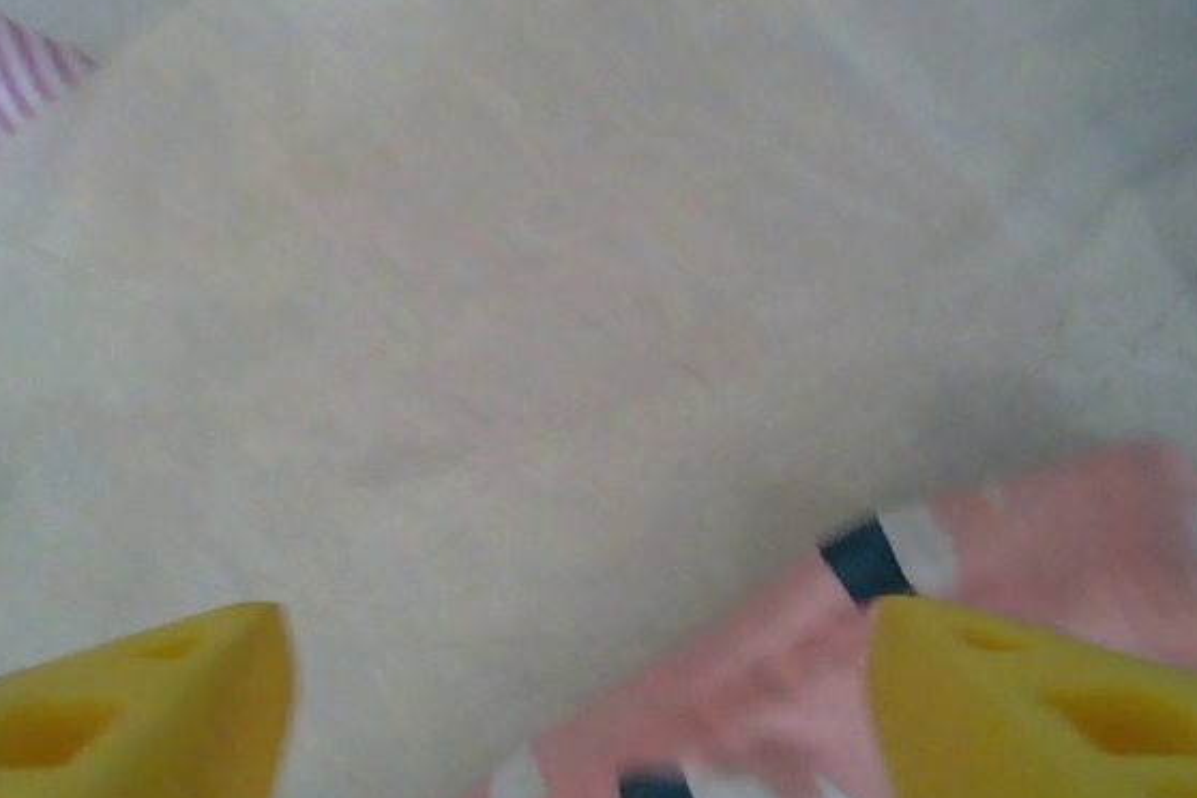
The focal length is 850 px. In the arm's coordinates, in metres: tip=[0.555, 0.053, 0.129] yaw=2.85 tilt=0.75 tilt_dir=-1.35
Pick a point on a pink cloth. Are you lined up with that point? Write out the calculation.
Pink cloth: at (1112, 550)
Where the gripper would land if lowered vertically: (773, 561)
Error right in the picture ~ 0.064 m
Error up in the picture ~ 0.005 m
Picture right, in the arm's axes = (cos(yaw), sin(yaw)) = (cos(2.85), sin(2.85)) = (-0.958, 0.287)
Picture up, in the arm's axes = (-sin(yaw), cos(yaw)) = (-0.287, -0.958)
Move = error right * picture right + error up * picture up = 0.064 * (-0.958, 0.287) + 0.005 * (-0.287, -0.958) = (-0.063, 0.014) m
Target = tip + move = (0.555, 0.053) + (-0.063, 0.014) = (0.492, 0.067) m
Distance to move = sqrt((-0.063)**2 + 0.014**2) = 0.065 m
Lined up (within 0.02 m)? 0.065 >= 0.02, so no
